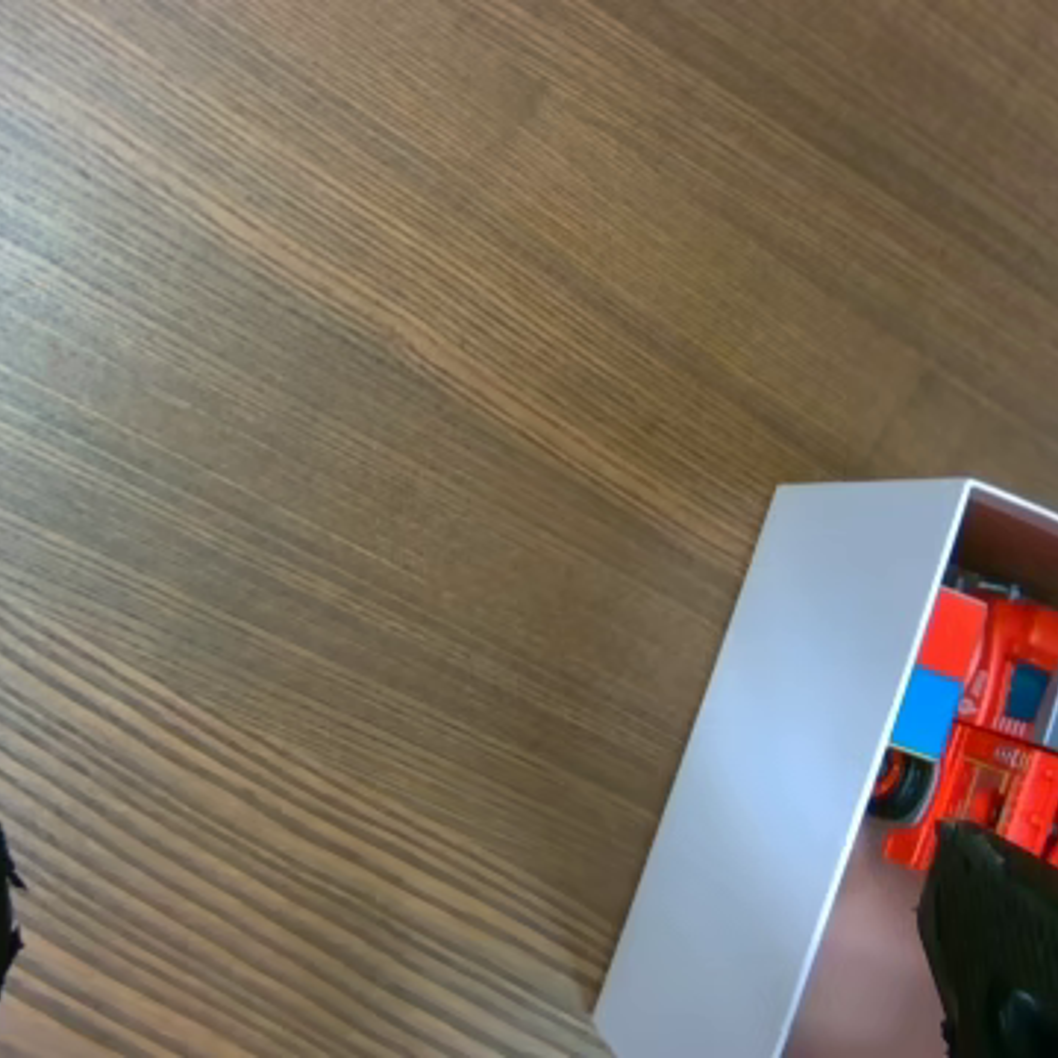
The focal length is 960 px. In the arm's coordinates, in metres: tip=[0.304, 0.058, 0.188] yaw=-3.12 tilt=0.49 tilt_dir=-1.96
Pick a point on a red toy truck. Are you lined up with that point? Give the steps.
Red toy truck: pixel (1030, 724)
Where the gripper would land: (331, 637)
Gap right in the picture ≈ 0.198 m
Gap up in the picture ≈ -0.023 m
Picture right, in the arm's axes = (cos(yaw), sin(yaw)) = (cos(-3.12), sin(-3.12)) = (-1.000, -0.022)
Picture up, in the arm's axes = (-sin(yaw), cos(yaw)) = (0.022, -1.000)
Move = gap right × picture right + gap up × picture up = 0.198 × (-1.000, -0.022) + (-0.023) × (0.022, -1.000) = (-0.199, 0.019) m
Goal = tip + move = (0.304, 0.058) + (-0.199, 0.019) = (0.105, 0.077) m
Length of the move = √((-0.199)² + 0.019²) = 0.200 m
Lined up (within 0.02 m)? 0.200 ≥ 0.02, so no
